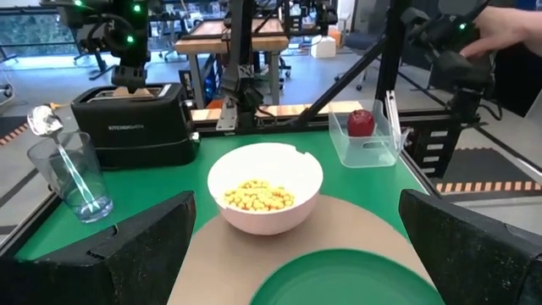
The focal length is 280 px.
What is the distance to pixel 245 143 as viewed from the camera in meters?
0.711

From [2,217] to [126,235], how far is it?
93.67 inches

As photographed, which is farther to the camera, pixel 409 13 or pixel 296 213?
pixel 409 13

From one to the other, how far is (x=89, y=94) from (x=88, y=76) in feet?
14.263

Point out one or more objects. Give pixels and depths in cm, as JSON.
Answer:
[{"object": "plate", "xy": [347, 280], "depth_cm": 36.3}]

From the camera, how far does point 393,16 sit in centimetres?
61.4

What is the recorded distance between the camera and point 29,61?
455.6 cm

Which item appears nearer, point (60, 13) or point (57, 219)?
point (60, 13)

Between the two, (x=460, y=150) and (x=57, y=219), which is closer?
(x=57, y=219)

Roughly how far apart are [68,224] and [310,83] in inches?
135.43

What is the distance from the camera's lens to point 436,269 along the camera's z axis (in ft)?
0.285

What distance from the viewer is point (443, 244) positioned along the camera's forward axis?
8.3 cm

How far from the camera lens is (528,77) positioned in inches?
106.10

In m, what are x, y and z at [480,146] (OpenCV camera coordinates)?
(1.737, -0.077, 2.281)

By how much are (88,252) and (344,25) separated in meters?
4.308

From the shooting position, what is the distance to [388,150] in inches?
23.08

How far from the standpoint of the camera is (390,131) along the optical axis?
0.665 meters

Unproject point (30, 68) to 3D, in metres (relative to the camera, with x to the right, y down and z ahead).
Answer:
(-4.111, -1.470, 4.580)
